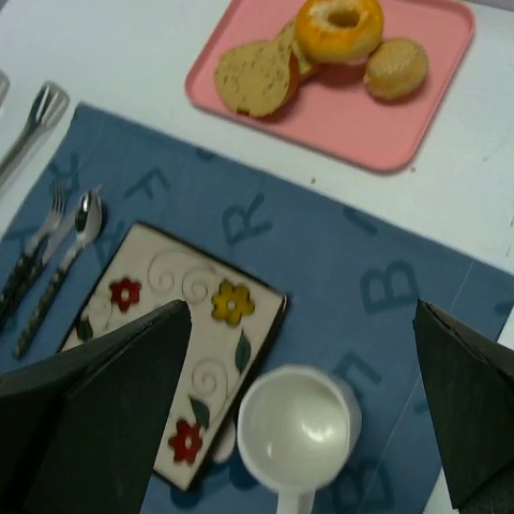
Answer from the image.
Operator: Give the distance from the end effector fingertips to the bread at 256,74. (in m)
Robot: The fingertips are 0.401 m from the bread at 256,74.
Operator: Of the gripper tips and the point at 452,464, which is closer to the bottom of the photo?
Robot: The point at 452,464 is closer to the bottom edge than the gripper tips.
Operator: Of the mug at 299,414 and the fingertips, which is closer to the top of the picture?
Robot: The fingertips are closer to the top edge than the mug at 299,414.
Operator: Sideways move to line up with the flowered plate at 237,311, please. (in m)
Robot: That's 0.079 m left.
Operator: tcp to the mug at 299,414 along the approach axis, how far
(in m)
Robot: About 0.043 m, forward only.
